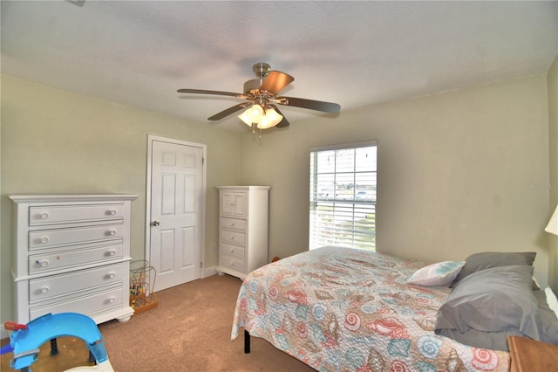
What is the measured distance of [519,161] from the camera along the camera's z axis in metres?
2.21

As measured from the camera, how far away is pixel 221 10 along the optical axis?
1410 mm

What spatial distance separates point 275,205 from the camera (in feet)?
12.8

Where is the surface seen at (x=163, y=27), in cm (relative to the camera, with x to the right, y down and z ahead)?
(-73, -100, 158)

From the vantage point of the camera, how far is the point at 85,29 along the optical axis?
5.27ft

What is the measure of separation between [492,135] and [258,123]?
2.16 meters

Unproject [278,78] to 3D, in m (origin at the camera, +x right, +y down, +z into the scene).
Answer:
(0.00, -0.69, 1.61)

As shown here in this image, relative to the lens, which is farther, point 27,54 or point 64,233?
point 64,233

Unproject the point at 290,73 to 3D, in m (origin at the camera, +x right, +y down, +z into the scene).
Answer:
(0.10, -0.97, 2.18)

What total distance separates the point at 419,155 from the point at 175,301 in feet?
10.8

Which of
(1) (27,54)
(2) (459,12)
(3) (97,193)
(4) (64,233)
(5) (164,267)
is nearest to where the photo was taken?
(2) (459,12)

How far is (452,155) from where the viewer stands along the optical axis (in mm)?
2502

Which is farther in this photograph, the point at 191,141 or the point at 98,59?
the point at 191,141

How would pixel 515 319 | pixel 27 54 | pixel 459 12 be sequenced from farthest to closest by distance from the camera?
1. pixel 27 54
2. pixel 459 12
3. pixel 515 319

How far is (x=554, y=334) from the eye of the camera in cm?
111

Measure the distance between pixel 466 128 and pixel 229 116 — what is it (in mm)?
2713

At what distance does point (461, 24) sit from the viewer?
4.99ft

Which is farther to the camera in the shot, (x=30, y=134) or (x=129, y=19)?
(x=30, y=134)

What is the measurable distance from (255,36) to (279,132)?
89.9 inches

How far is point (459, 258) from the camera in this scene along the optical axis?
2.46 metres

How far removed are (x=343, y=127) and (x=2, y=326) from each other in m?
4.04

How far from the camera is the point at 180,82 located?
2408 millimetres

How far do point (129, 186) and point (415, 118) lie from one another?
3.47 metres
